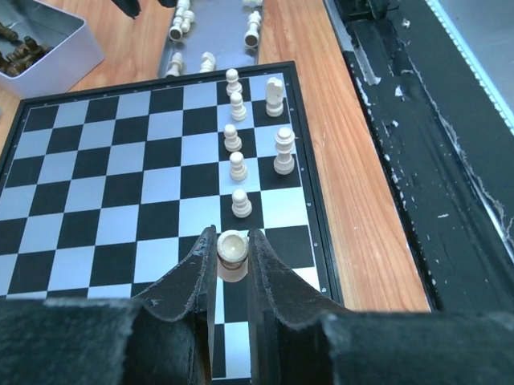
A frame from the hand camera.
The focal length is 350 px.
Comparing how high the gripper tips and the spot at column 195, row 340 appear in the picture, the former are higher.
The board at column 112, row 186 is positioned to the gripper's left.
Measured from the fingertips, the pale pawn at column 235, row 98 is 20.5 cm away.
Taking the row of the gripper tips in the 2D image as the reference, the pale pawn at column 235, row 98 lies above it.
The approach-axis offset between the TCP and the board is 12.8 cm.
